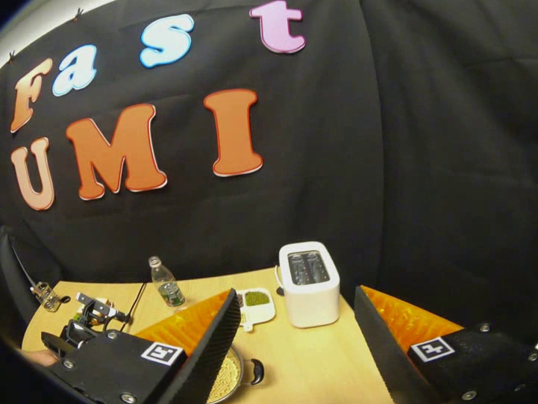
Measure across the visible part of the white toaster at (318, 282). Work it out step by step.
True size: about 11.1 cm
Edge pixels: (282, 288), (339, 279)
Apparent size = sqrt((339 - 282)^2 + (288 - 279)^2) = 58 px
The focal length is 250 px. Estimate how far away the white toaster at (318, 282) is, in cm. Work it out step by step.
Depth = focal length * true size / apparent size = 250 * 11.1 / 58 = 47.8 cm
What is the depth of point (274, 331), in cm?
50.8
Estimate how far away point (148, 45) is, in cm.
50.5
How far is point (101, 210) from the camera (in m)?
0.65
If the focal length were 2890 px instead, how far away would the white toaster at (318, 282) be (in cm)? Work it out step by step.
Depth = focal length * true size / apparent size = 2890 * 11.1 / 58 = 553.1 cm
